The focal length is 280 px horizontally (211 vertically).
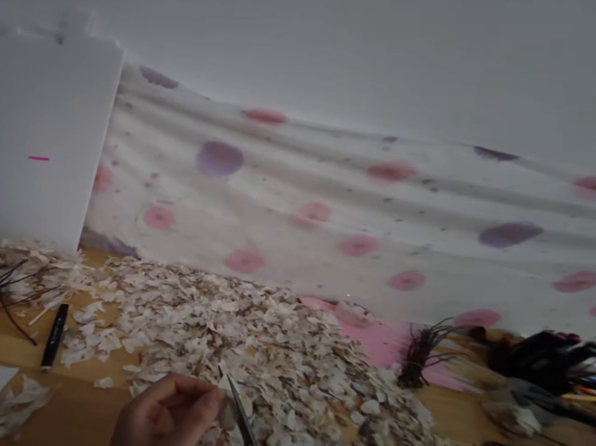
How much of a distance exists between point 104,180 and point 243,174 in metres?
0.30

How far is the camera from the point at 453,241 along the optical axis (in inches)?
30.09

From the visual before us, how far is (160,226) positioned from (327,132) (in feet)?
1.35

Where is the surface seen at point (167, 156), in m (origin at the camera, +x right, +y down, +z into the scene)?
(-0.255, -0.183, 0.538)

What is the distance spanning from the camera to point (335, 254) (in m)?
0.73

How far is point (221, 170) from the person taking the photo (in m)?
0.57

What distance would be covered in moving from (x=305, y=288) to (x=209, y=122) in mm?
555

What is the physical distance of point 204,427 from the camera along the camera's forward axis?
0.558 feet

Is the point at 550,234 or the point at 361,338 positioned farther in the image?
the point at 550,234

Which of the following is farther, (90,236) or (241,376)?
(90,236)

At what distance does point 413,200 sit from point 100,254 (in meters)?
0.72

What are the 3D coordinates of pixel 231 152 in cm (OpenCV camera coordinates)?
(-12.9, -18.2, 55.9)

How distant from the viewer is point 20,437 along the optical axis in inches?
7.36

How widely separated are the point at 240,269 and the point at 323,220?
248 mm

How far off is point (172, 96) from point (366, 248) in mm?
573

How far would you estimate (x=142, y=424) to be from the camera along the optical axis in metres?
0.16

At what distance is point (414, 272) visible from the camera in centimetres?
78.9

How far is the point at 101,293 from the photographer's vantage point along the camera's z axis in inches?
17.54

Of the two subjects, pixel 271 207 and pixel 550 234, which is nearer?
pixel 271 207

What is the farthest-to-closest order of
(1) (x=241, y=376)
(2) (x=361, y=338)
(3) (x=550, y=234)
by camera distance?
(3) (x=550, y=234), (2) (x=361, y=338), (1) (x=241, y=376)

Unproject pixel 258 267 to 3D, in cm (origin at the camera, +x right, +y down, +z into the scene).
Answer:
(-9.5, 14.6, 71.4)

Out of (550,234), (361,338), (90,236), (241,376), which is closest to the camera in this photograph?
(241,376)

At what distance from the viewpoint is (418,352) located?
2.255 feet
